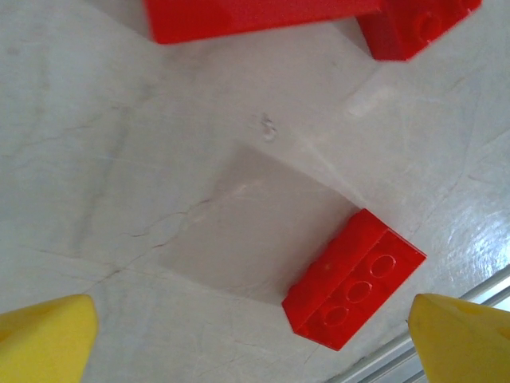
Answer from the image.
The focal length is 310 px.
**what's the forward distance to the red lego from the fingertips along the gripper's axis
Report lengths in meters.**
0.039

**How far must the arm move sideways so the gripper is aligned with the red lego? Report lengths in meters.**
right by 0.046

